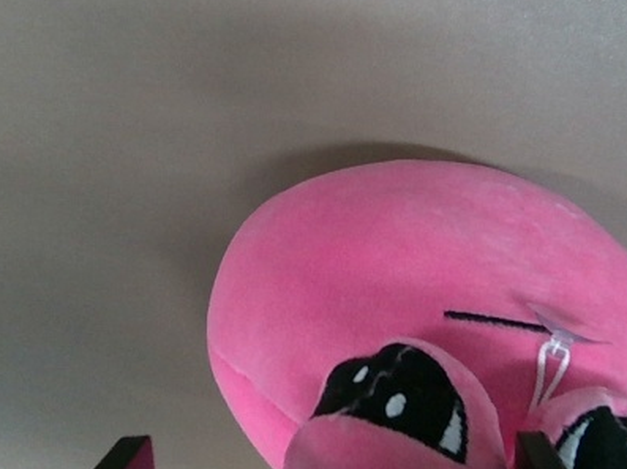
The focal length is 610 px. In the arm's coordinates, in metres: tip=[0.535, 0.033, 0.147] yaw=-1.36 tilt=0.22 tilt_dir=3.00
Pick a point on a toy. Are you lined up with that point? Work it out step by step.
Toy: pixel (412, 313)
Spot straight below the gripper: (336, 444)
Error right in the picture ≈ 0.020 m
Error up in the picture ≈ 0.021 m
Picture right, in the arm's axes = (cos(yaw), sin(yaw)) = (cos(-1.36), sin(-1.36)) = (0.209, -0.978)
Picture up, in the arm's axes = (-sin(yaw), cos(yaw)) = (0.978, 0.209)
Move = error right × picture right + error up × picture up = 0.020 × (0.209, -0.978) + 0.021 × (0.978, 0.209) = (0.025, -0.015) m
Goal = tip + move = (0.535, 0.033) + (0.025, -0.015) = (0.560, 0.018) m
Length of the move = √(0.025² + (-0.015)²) = 0.029 m
Lined up (within 0.02 m)? 0.029 ≥ 0.02, so no
